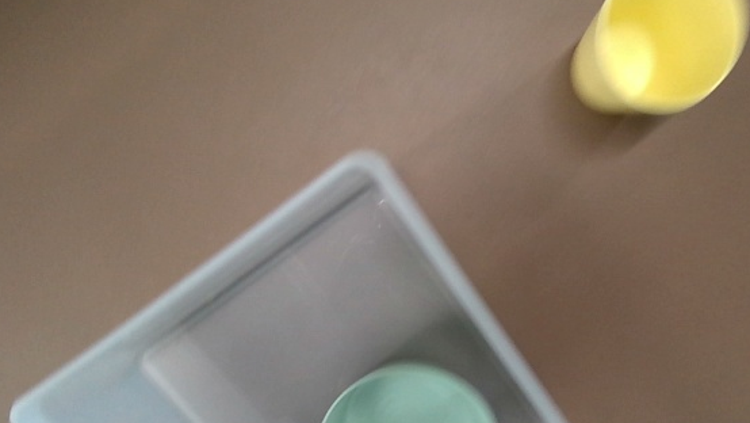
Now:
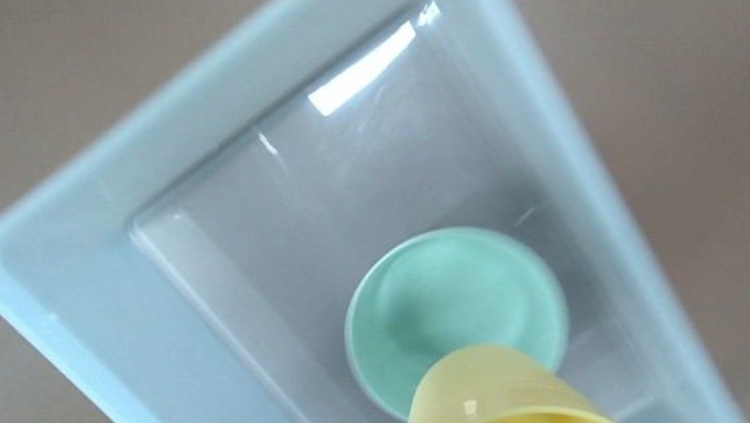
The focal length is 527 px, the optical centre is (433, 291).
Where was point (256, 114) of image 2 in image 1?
[250, 269]
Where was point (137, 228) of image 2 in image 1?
[147, 360]
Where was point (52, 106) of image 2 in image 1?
[85, 267]
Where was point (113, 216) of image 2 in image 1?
[128, 356]
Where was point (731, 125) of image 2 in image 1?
[627, 273]
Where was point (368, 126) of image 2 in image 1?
[335, 280]
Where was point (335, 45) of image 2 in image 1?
[305, 226]
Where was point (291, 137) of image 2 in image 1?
[276, 285]
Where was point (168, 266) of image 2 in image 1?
[171, 390]
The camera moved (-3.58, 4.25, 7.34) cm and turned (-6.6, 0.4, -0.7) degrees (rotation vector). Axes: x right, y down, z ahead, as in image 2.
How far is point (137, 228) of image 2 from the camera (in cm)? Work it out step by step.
In image 1: (147, 360)
Lens distortion: small
With the camera's turn undone = (147, 360) rotated by (6.6, -0.4, 0.7) degrees = (144, 296)
Parallax in y = 296 - 228 = 68 px
Pixels from centre = 296 - 291 = 5 px
Depth = (focal length * move down - pixels from centre * move ahead) / parallax = (527 * 4.25 - 5 * 7.34) / 68 = (2239.75 - 36.7) / 68 = 2203.05 / 68 = 32.4 cm
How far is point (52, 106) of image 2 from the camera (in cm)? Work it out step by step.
In image 1: (85, 267)
Lens distortion: small
With the camera's turn undone = (85, 267) rotated by (6.6, -0.4, 0.7) degrees = (76, 201)
Parallax in y = 201 - 106 = 95 px
Pixels from centre = 201 - 291 = -90 px
Depth = (focal length * move down - pixels from centre * move ahead) / parallax = (527 * 4.25 - (-90) * 7.34) / 95 = (2239.75 - (-660.6)) / 95 = 2900.35 / 95 = 30.5 cm
